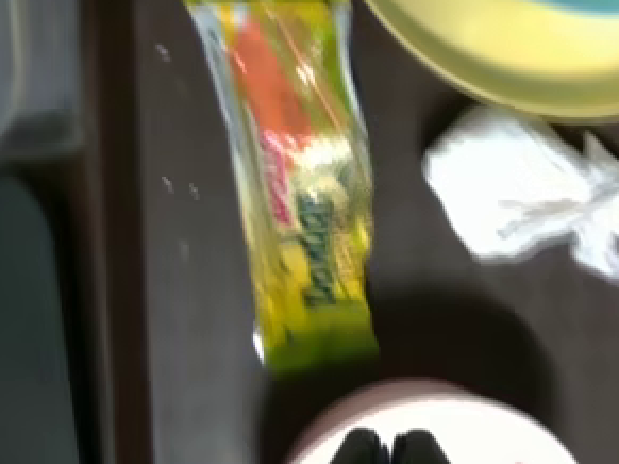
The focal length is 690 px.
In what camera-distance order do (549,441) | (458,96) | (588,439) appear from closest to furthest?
(549,441) → (458,96) → (588,439)

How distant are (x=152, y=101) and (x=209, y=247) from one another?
54 millimetres

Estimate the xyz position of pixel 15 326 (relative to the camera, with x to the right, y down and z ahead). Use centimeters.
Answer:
(-10.0, 3.2, 24.8)

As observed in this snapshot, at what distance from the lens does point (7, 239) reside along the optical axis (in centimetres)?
24.4

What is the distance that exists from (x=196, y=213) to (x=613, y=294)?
0.534 feet

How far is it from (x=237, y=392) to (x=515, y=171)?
12.9cm

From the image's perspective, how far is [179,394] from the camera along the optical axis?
0.258 meters

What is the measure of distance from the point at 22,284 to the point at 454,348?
15.6 cm

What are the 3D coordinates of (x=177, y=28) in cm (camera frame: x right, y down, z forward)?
(-4.4, -6.9, 23.9)

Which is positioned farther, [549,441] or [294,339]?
[294,339]

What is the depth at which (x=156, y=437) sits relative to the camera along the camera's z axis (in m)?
0.260

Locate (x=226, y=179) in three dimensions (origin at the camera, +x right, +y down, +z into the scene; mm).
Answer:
(-28, -18, 248)

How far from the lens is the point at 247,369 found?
258mm

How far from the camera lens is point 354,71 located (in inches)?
9.44

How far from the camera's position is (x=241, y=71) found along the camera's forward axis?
23.1 centimetres

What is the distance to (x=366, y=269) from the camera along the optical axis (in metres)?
0.255

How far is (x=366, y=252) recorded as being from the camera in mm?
252

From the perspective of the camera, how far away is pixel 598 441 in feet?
0.891

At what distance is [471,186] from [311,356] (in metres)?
0.085

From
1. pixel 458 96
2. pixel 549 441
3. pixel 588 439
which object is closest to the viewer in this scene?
pixel 549 441

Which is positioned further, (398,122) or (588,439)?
(588,439)

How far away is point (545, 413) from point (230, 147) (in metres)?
0.160

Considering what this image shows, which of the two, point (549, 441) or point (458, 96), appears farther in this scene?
point (458, 96)
